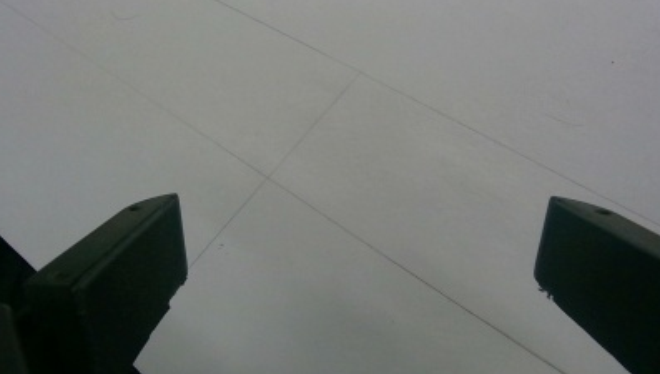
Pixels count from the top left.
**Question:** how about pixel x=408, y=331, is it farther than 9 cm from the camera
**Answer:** yes

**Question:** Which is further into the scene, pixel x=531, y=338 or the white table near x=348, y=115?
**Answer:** white table near x=348, y=115

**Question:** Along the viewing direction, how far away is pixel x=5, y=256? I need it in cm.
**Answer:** 18.6

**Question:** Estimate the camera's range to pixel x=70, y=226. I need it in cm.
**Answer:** 19.3

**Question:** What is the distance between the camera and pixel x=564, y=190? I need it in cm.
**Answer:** 19.6

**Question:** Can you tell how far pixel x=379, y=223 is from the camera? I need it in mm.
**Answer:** 190

